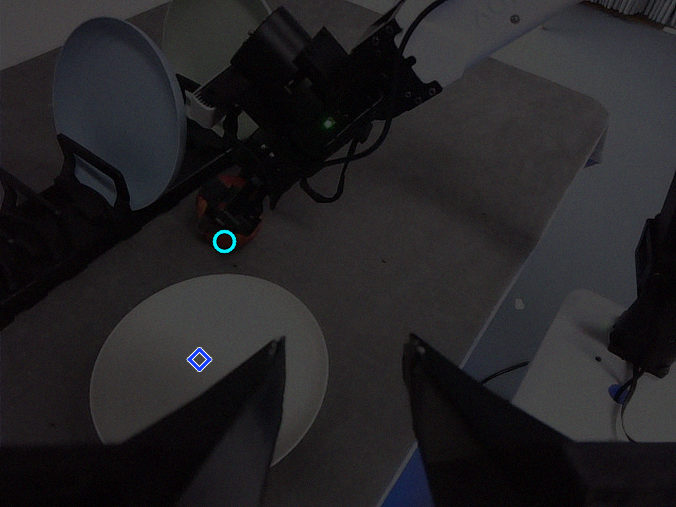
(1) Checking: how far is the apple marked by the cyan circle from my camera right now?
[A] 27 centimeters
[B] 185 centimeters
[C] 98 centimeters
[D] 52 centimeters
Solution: [D] 52 centimeters
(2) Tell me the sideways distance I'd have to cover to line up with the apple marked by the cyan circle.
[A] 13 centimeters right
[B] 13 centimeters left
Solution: [B] 13 centimeters left
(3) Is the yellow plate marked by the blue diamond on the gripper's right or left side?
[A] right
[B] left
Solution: [B] left
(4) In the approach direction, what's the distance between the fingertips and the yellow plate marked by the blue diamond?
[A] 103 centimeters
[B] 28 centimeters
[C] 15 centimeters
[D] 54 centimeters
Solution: [B] 28 centimeters
